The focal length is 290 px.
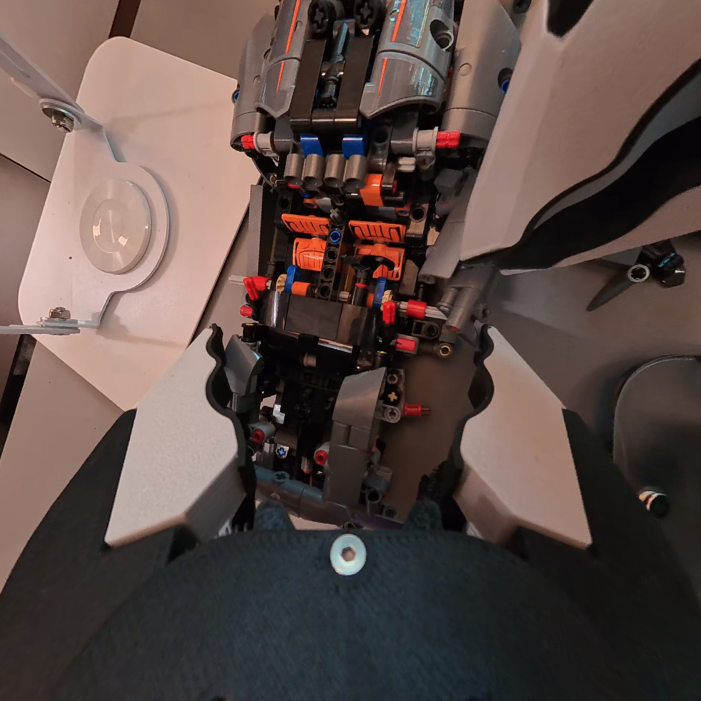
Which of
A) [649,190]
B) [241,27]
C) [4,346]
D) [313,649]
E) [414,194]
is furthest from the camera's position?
[4,346]

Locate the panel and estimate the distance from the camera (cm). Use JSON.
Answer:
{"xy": [459, 299], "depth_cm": 11.0}

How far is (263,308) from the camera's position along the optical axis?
13.5 centimetres

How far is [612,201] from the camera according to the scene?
7.3cm

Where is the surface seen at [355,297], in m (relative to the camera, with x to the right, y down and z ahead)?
(0.002, -0.022, 0.125)

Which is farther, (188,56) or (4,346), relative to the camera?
(4,346)

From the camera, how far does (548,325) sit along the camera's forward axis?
0.449 ft

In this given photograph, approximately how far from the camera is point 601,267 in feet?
0.427

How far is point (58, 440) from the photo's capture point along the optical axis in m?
0.237

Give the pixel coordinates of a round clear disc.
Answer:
(114, 223)

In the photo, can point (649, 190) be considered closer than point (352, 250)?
Yes

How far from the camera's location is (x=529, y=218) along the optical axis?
2.81 inches

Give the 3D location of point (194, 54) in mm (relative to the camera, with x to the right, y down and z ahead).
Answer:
(-99, -188, 186)

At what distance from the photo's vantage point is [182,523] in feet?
0.190

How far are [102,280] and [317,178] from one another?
0.630 ft

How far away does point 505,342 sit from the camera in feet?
0.365

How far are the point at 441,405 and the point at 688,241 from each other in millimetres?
122

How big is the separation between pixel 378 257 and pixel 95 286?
21.2 centimetres
